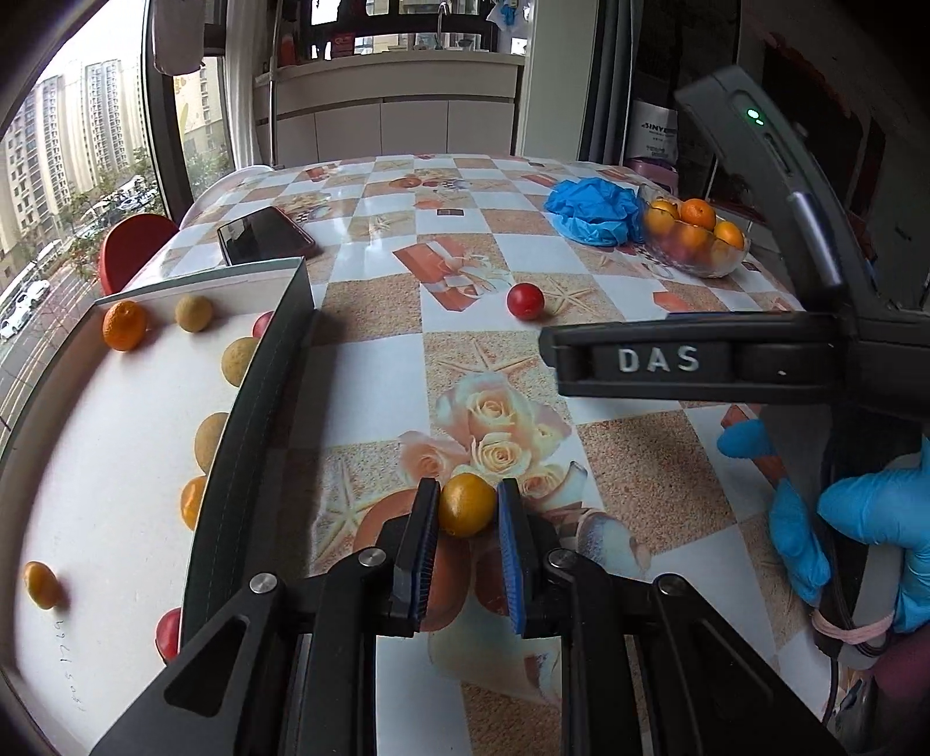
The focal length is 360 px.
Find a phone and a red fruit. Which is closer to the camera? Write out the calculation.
Phone: pixel (265, 236), depth ≈ 26.3 cm
Red fruit: pixel (525, 301), depth ≈ 19.3 cm
Comparison: 19.3 < 26.3
Answer: red fruit
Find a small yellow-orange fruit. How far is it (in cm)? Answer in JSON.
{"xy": [467, 503], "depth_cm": 11.3}
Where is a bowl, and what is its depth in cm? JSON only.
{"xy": [692, 233], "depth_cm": 23.2}
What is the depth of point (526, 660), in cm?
9.1
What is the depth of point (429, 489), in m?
0.11
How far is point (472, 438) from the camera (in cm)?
14.7
